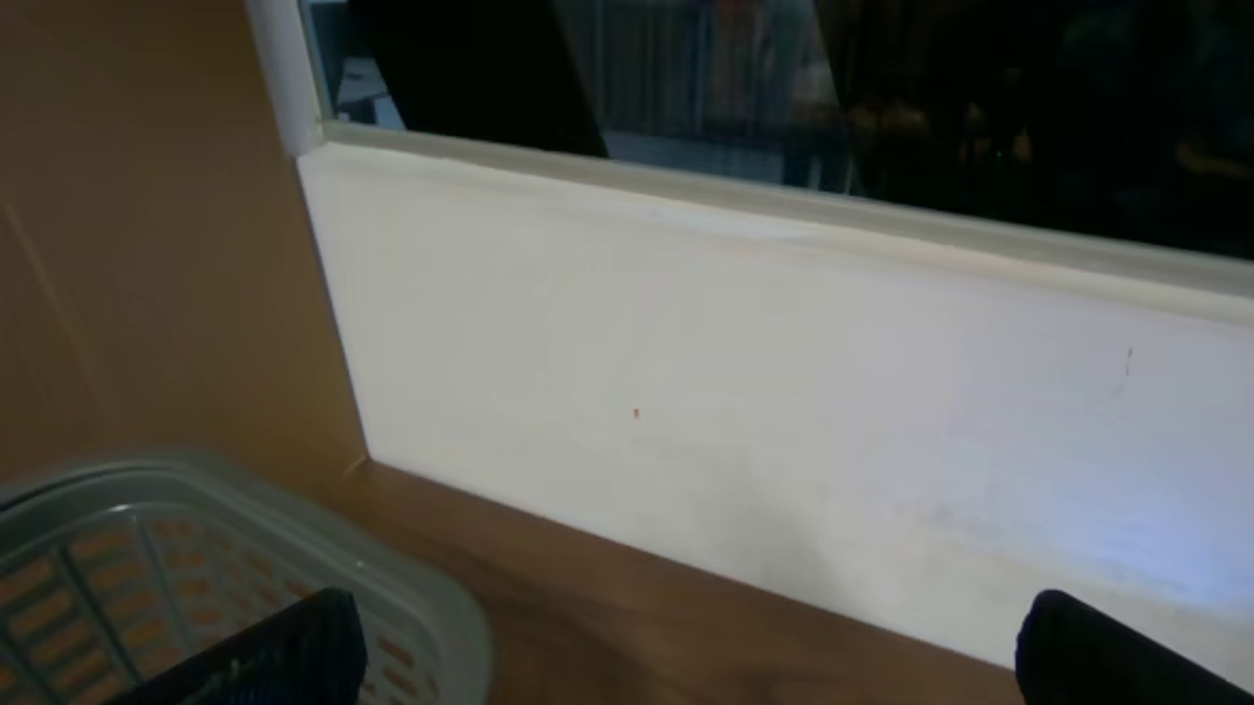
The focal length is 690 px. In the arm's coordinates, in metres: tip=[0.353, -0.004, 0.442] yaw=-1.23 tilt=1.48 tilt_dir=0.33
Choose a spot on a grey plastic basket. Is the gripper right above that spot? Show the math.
Grey plastic basket: at (162, 550)
Spot straight below the gripper: below the image
Gap right in the image ≈ -0.289 m
Gap up in the image ≈ 0.226 m
Image right, in the arm's axes = (cos(yaw), sin(yaw)) = (cos(-1.23), sin(-1.23)) = (0.334, -0.942)
Image up, in the arm's axes = (-sin(yaw), cos(yaw)) = (0.942, 0.334)
Move = gap right × image right + gap up × image up = -0.289 × (0.334, -0.942) + 0.226 × (0.942, 0.334) = (0.116, 0.348) m
Goal = tip + move = (0.353, -0.004) + (0.116, 0.348) = (0.469, 0.344) m
Length of the move = √(0.116² + 0.348²) = 0.367 m
Lined up (within 0.02 m)? 0.367 ≥ 0.02, so no
